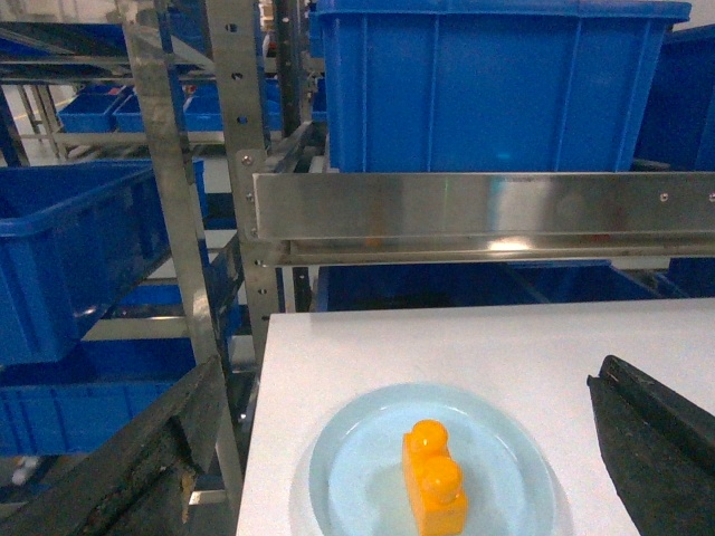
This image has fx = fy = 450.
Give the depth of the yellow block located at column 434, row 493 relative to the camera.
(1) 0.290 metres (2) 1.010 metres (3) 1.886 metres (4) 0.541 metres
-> 1
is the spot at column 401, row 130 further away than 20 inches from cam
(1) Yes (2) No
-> 2
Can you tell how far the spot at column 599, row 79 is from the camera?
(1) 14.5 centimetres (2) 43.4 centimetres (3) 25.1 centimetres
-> 2
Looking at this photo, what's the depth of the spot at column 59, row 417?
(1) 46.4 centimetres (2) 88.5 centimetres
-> 2
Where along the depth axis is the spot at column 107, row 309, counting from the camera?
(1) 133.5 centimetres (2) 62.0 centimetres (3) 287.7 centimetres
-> 2
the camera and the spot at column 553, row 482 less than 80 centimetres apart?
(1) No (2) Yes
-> 2
